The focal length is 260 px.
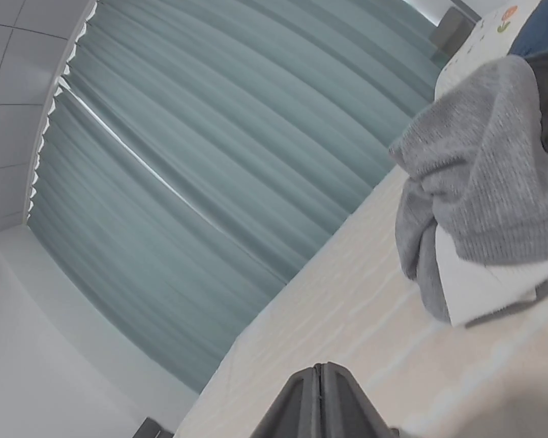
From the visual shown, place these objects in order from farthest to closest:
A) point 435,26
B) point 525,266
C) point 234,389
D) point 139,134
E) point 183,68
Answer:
point 139,134 > point 183,68 > point 435,26 > point 234,389 > point 525,266

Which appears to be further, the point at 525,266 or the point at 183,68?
the point at 183,68

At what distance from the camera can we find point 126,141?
1711 mm

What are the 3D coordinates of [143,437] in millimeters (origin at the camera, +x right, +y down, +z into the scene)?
(-1118, 1715, 1631)

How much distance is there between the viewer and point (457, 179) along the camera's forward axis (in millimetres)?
166

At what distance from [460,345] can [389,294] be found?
0.535ft

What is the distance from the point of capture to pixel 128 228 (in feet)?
6.132

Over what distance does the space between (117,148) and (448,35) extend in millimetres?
2128

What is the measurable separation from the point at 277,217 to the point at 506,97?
4.608 ft

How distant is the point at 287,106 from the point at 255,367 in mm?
1246

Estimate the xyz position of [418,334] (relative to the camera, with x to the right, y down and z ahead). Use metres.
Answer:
(0.133, 0.108, 0.208)

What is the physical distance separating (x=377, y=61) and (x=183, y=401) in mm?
2961

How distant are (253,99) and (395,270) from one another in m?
1.322

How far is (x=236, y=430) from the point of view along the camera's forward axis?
0.409 m

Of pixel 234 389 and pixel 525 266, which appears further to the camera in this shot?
pixel 234 389

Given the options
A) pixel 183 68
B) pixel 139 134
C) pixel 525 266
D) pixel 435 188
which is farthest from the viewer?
pixel 139 134

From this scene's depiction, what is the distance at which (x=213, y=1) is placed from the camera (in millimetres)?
1326

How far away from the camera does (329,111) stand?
4.327ft

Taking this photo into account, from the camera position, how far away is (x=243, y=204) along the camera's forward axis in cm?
157.2

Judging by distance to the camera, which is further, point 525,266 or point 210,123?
point 210,123

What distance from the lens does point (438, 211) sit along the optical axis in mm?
167

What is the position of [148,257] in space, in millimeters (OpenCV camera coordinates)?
(-935, 274, 1871)

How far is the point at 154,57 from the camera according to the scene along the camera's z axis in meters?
1.518
